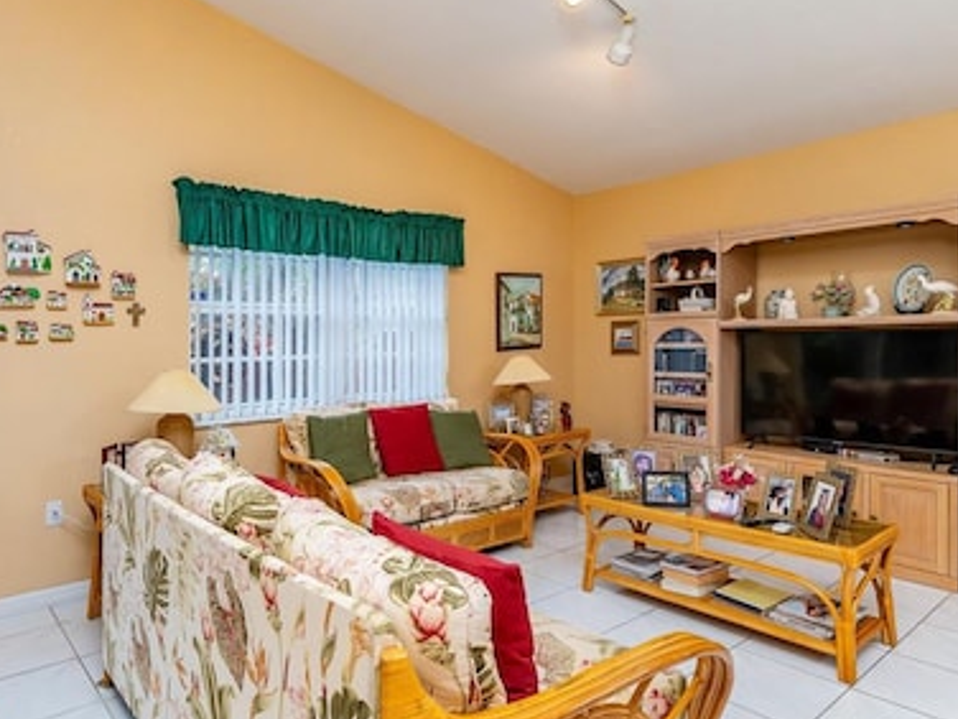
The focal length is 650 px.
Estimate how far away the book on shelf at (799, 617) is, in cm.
272.7
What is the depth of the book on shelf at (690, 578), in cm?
301.8
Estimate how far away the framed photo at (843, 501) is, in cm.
272.5
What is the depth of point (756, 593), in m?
2.90
